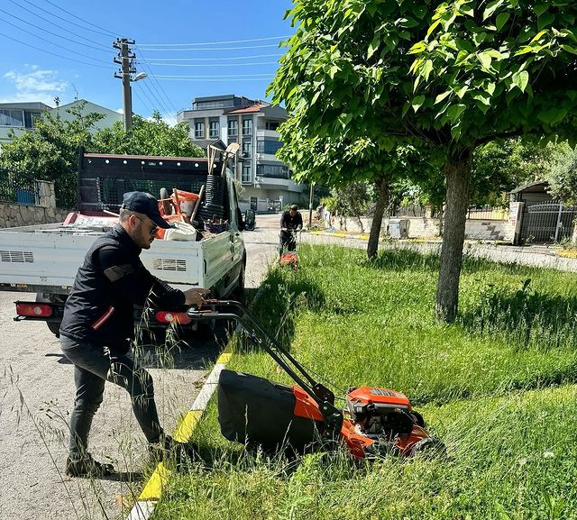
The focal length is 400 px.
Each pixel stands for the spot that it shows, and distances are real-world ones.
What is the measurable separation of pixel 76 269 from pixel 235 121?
2684 inches

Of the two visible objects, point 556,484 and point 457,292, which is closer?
point 556,484

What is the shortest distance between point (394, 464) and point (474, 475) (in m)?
0.47

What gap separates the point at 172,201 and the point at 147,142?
1645 centimetres

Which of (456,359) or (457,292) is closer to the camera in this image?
(456,359)

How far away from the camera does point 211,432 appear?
319 centimetres

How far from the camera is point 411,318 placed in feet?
18.6

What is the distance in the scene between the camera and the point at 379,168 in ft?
29.0

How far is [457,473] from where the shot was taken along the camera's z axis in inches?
95.7

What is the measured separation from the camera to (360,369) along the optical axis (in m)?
4.07

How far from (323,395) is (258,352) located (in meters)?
2.16

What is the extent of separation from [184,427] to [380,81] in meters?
3.69

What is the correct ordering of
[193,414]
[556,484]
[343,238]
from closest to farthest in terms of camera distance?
[556,484]
[193,414]
[343,238]

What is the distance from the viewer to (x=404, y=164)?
920 cm

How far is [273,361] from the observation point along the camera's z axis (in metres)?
4.43

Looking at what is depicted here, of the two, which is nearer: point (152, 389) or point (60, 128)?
point (152, 389)

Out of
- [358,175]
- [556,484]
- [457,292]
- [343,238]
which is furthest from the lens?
[343,238]

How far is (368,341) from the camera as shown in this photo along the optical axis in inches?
188

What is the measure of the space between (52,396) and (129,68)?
23.2 metres

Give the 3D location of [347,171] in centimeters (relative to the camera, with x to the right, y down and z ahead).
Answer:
(133, -199, 912)

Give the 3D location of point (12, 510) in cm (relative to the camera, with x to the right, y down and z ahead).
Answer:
(-173, 157, 253)

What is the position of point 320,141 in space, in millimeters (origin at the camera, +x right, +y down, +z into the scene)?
(700, -2584, 8852)

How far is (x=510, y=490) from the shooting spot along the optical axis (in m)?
2.26
